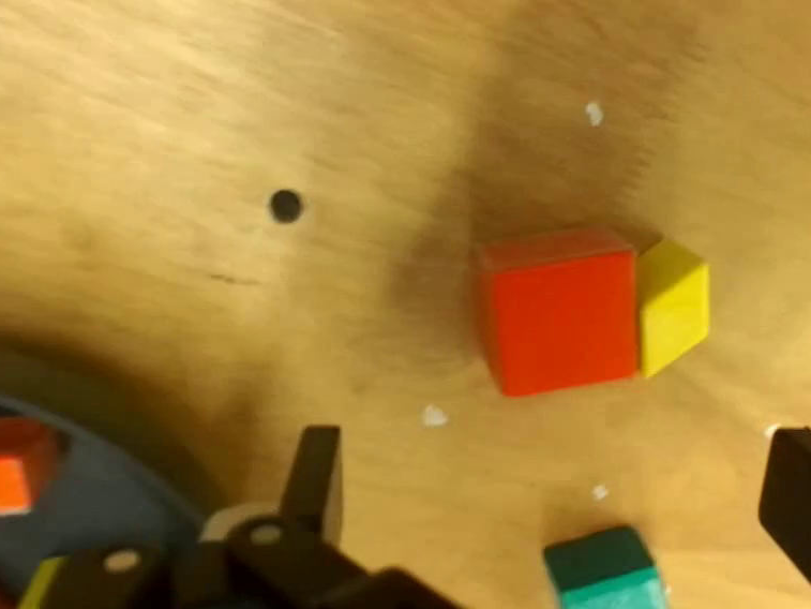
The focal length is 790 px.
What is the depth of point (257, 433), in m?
0.241
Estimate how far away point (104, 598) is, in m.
0.098
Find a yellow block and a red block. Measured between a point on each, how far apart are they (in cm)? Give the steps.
Yellow block: at (671, 269), depth: about 21.5 cm
Red block: at (557, 277), depth: about 19.8 cm
Difference across the image: about 3.4 cm
Depth difference = 21.5 - 19.8 = 1.7 cm
Distance = sqrt(difference across the image^2 + depth difference^2) = sqrt(3.4^2 + 1.7^2) = 3.8 cm
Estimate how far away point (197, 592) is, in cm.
10.9
